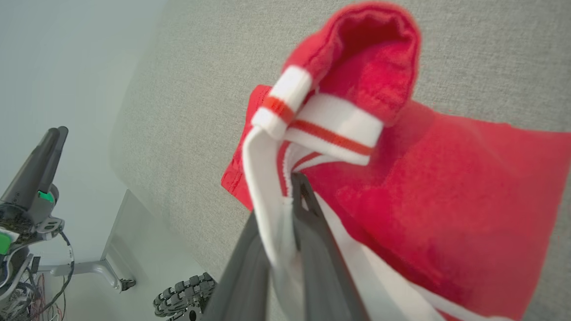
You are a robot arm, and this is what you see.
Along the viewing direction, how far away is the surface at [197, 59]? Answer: Around 33.1cm
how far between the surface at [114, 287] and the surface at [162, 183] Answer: Around 101.8cm
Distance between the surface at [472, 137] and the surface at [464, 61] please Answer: Around 6.1cm
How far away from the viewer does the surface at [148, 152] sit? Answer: Around 36.5cm
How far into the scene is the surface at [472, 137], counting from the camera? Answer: Around 14.1cm
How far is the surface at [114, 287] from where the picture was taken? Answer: Around 99.5cm
